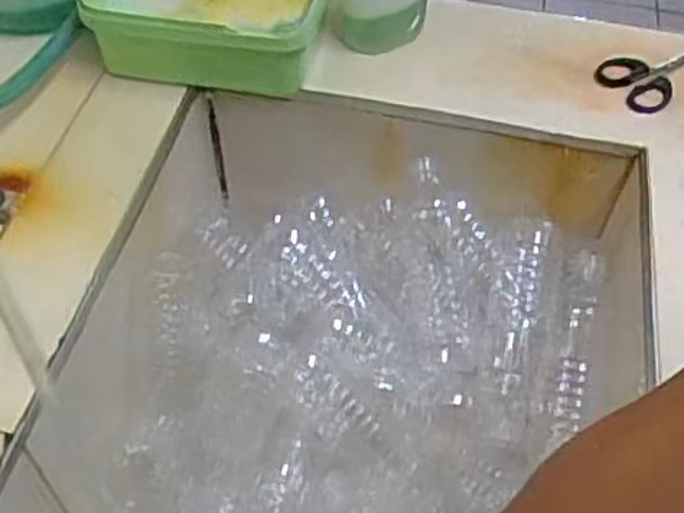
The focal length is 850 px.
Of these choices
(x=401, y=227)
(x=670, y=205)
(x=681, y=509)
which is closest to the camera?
(x=681, y=509)

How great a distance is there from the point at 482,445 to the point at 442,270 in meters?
0.144

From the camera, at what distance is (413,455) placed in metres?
0.689

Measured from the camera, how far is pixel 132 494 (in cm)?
67.4

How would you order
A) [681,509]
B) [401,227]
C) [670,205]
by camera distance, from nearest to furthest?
[681,509]
[670,205]
[401,227]

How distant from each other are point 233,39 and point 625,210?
35.0cm

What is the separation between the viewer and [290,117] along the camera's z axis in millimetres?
746

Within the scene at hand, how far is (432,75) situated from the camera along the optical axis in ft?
2.420

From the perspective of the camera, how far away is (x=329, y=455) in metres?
0.699

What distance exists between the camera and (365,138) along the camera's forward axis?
75.2 cm

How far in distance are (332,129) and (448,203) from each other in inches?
4.92

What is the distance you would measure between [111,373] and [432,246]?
0.896 ft

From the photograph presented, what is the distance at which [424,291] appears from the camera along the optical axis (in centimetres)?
70.9

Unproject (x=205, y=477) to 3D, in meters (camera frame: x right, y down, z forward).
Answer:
(-0.104, 0.172, 0.688)

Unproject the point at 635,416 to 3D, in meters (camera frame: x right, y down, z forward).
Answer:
(0.122, 0.066, 0.347)

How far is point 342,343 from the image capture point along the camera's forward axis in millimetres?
701

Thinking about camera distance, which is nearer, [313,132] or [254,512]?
[254,512]

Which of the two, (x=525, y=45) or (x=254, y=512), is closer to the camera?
(x=254, y=512)

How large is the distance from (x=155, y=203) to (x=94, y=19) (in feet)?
0.505

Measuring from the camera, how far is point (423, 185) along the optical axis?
0.707 meters

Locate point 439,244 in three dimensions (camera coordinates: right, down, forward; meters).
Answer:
(0.084, -0.010, 0.714)

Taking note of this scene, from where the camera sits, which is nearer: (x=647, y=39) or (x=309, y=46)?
(x=309, y=46)

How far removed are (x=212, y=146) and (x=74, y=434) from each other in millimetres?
270
